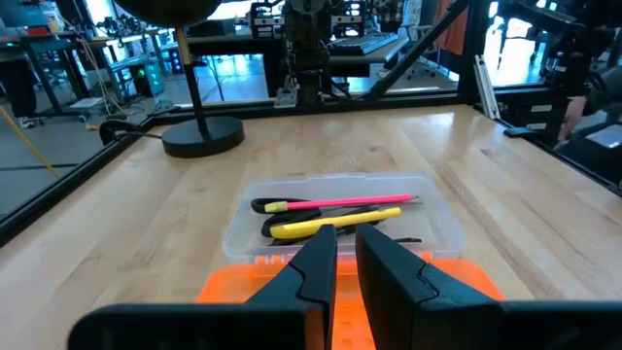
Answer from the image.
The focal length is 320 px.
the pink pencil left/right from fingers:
left: 51 mm
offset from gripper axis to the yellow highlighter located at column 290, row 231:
left: 34 mm; down: 102 mm
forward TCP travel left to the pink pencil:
223 mm
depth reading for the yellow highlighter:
314 mm
